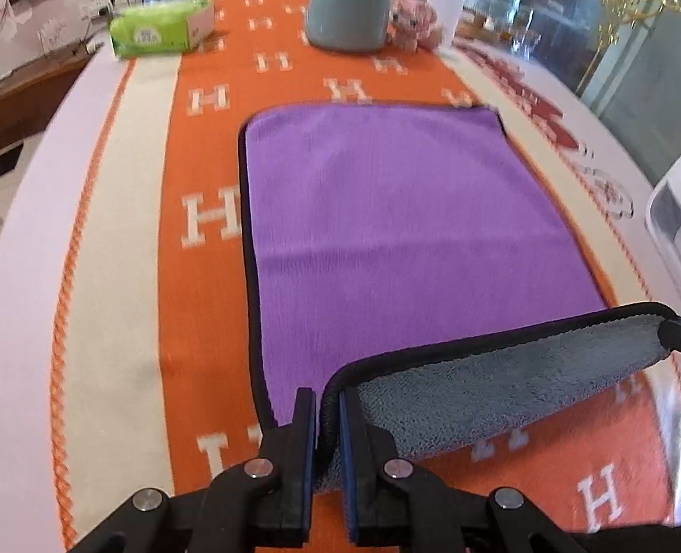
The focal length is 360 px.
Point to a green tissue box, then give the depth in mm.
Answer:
[159,29], 360 mm

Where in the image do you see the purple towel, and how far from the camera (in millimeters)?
[397,218], 261 millimeters

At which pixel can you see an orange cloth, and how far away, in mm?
(205, 160), 277 mm

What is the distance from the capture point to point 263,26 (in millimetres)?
466

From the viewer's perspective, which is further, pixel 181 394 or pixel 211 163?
pixel 211 163

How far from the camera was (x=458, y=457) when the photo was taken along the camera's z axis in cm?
18.0

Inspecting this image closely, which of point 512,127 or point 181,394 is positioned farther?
point 512,127

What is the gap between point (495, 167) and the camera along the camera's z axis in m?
0.319

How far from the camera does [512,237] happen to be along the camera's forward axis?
10.72 inches

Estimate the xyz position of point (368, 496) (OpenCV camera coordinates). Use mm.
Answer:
(7, 46, 65)

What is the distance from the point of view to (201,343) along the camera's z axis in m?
0.195

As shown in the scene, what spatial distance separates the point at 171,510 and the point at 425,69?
1.755ft

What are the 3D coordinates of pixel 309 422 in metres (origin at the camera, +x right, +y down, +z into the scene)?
(-0.008, 0.040, 0.094)

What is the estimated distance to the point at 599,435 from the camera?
0.196 metres

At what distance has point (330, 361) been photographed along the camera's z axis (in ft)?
0.646

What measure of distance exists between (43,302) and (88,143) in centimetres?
18.7

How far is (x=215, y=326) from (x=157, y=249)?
7.6 cm

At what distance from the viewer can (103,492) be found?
0.453ft

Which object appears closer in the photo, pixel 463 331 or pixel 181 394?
pixel 181 394

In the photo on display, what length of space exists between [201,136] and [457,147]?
24.3 cm
